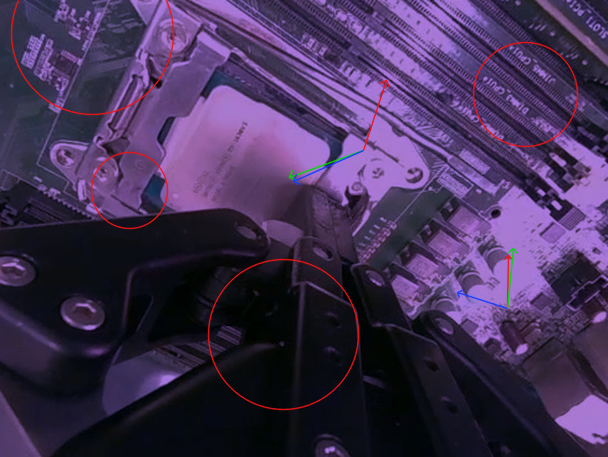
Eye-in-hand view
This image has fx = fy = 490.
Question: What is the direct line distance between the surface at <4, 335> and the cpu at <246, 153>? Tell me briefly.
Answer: About 3.7 in.

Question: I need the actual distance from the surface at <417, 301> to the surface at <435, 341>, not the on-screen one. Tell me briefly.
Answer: Approximately 2.8 in.

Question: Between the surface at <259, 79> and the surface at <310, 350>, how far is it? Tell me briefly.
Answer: Around 3.4 in.

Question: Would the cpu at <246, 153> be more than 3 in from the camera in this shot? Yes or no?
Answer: yes

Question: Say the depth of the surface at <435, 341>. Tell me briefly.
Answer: 4.6 in.

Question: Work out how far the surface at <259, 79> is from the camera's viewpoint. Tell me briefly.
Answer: I'd say 5.5 in.

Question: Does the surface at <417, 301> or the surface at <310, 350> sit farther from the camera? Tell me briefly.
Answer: The surface at <417, 301>, by depth.

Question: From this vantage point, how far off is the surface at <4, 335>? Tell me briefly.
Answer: Close to 2.6 in.

